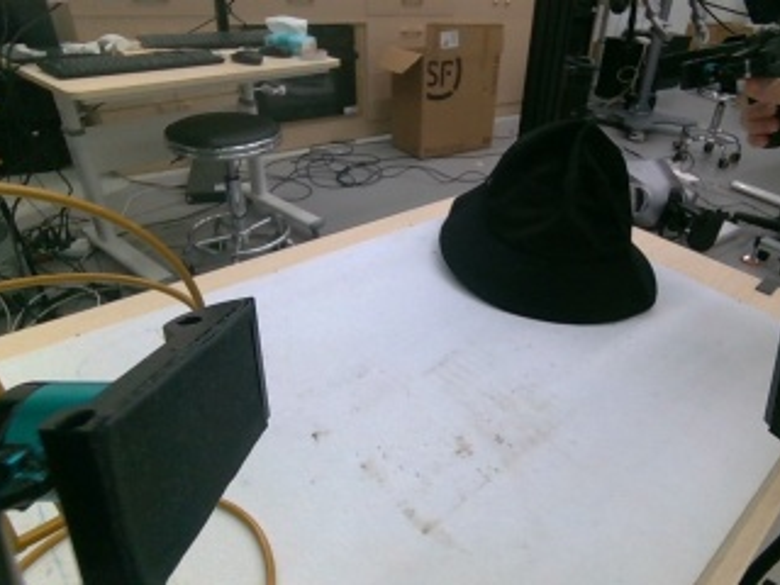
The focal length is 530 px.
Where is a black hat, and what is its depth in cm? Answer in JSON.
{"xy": [539, 252], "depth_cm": 58.3}
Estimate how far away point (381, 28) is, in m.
2.77
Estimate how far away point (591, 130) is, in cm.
58.0
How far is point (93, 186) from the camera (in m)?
1.68
